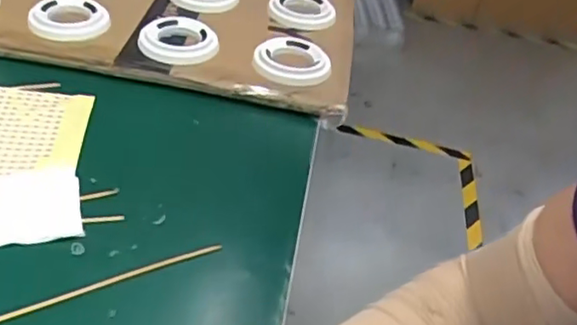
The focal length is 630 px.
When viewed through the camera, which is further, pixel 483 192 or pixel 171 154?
pixel 483 192

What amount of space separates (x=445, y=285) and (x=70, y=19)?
0.430 metres

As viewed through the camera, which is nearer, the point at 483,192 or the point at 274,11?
the point at 274,11

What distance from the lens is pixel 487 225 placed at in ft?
5.789

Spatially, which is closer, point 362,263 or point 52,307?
point 52,307

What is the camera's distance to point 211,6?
26.08 inches

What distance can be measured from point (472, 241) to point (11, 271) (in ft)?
5.054

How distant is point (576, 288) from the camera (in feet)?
1.009

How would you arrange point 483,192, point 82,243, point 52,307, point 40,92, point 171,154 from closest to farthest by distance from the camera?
point 52,307 → point 82,243 → point 40,92 → point 171,154 → point 483,192

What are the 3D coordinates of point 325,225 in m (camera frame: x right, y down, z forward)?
(0.104, 0.178, 1.774)

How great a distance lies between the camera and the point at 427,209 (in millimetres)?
1978

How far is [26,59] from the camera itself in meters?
0.559

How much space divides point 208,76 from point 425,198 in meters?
1.490

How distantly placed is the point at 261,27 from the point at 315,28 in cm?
6.8

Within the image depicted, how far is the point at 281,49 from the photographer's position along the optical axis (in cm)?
58.7

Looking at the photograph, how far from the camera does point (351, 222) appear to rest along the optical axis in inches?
71.68

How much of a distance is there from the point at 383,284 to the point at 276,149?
1.475m

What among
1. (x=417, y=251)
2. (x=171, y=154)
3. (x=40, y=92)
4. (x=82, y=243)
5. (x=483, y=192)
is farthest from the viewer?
(x=417, y=251)

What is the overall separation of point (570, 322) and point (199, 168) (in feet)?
1.305

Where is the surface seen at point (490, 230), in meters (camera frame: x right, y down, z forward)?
(0.563, 0.191, 1.765)

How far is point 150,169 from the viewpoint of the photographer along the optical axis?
2.046 ft

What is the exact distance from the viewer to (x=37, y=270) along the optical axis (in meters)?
0.377

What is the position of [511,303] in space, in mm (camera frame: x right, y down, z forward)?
(127, 80, 362)
